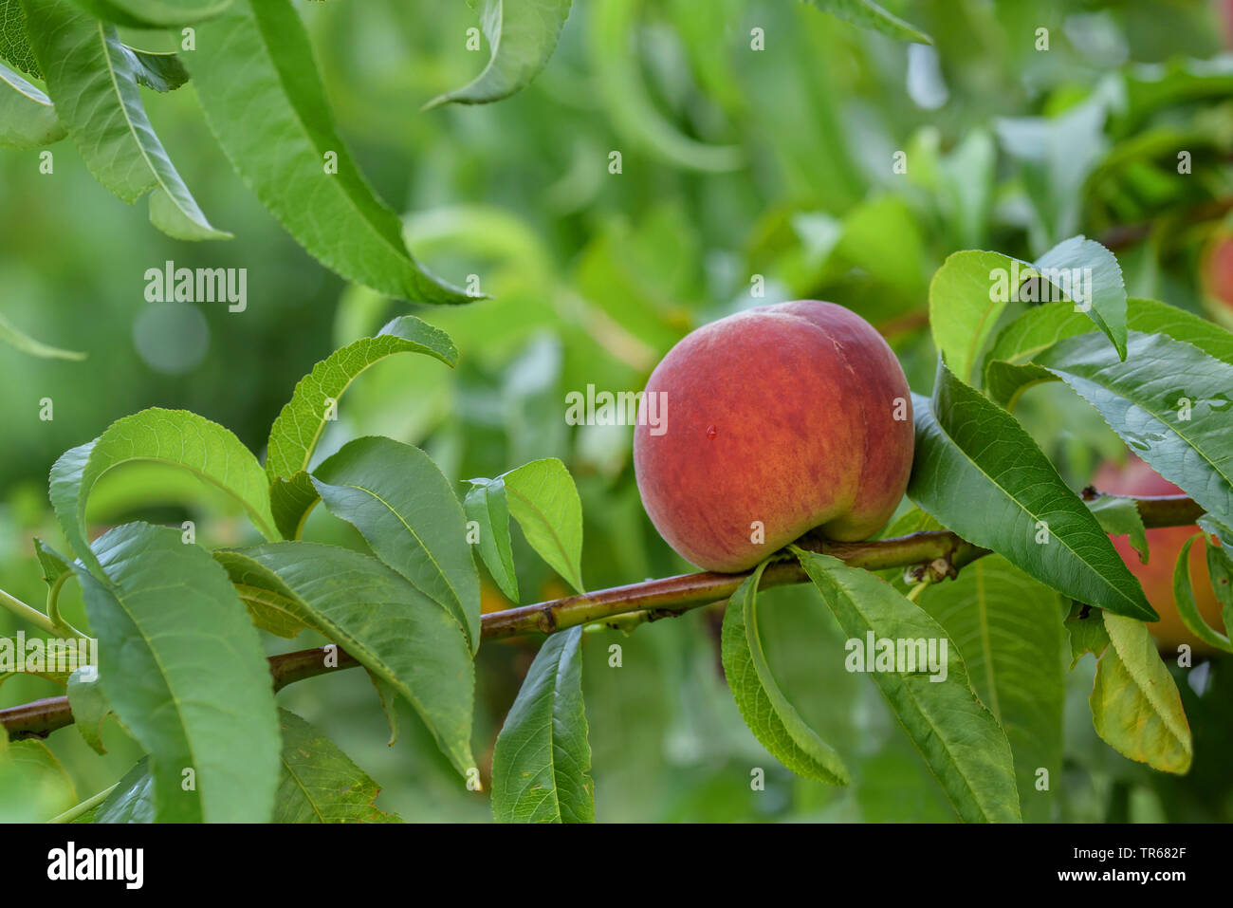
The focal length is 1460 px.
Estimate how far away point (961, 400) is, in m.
0.37
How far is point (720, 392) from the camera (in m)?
0.38
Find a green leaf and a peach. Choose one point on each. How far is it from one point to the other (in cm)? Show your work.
Green leaf: pixel (184, 674), depth ≈ 31.3 cm
Peach: pixel (775, 434), depth ≈ 37.2 cm
Gap in the image plane ≈ 14.3 cm
Depth gap = 37.2 − 31.3 = 5.9 cm
Straight-line distance = √(gap in the image plane² + depth gap²) = √(14.3² + 5.9²) = 15.5 cm
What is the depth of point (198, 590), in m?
0.32
